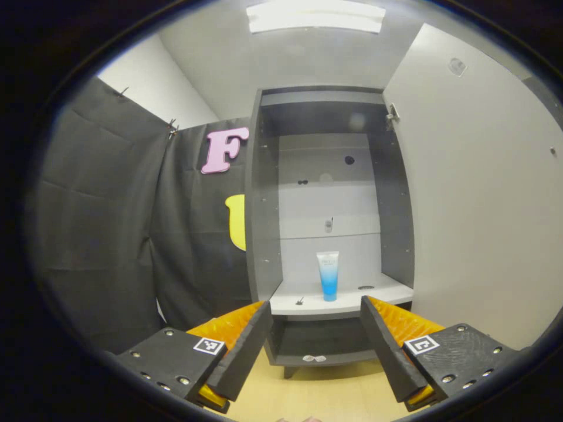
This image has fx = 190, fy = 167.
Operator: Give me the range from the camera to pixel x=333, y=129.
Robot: 26.3 inches.
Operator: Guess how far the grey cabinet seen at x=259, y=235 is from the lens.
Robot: 16.6 inches.
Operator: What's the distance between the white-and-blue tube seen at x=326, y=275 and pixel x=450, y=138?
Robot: 16.1 inches.
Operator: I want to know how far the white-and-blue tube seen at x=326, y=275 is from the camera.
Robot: 15.7 inches.
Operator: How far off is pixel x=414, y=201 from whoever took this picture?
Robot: 13.2 inches.
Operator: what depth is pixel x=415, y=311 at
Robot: 11.0 inches.
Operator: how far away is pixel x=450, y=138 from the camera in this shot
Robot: 7.3 inches.
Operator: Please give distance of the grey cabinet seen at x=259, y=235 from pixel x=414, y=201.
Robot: 14.2 inches.
